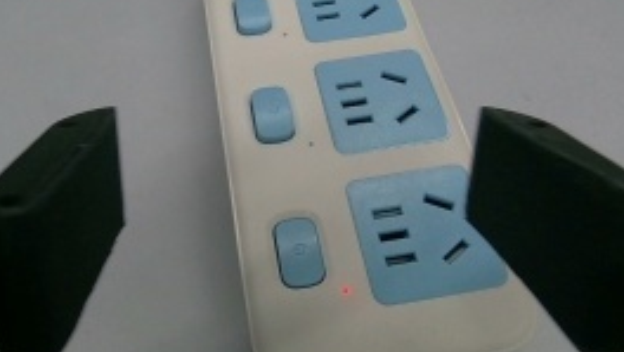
strip (x, y): x=329, y=145
pixel x=615, y=5 z-depth: 0.213 m
